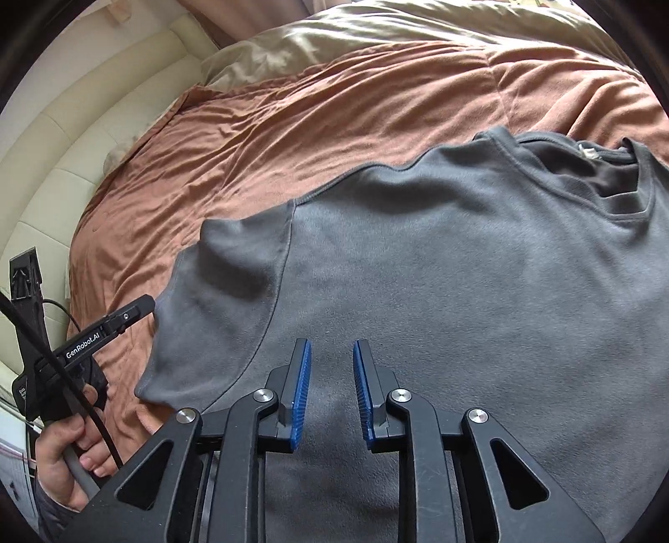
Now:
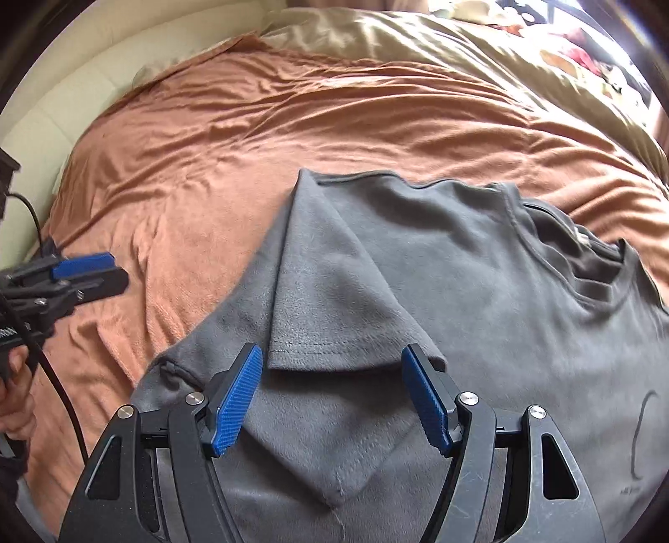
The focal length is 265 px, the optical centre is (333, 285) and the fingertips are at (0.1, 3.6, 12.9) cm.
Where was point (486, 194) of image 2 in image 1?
[477, 147]
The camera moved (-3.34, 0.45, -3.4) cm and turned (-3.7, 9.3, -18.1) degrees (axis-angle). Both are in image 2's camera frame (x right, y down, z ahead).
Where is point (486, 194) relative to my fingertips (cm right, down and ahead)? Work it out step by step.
In image 1: (477, 147)
Lens distortion: too large to triangulate
Depth ~ 20.3 cm
Right of the camera ~ 14.0 cm
Down from the camera ~ -8.3 cm
Offset = (right, down, depth) - fingertips = (14.0, -8.3, 20.3) - (0.1, 3.6, 12.9) = (13.9, -11.9, 7.4) cm
Would the fingertips close on that exact spot? no
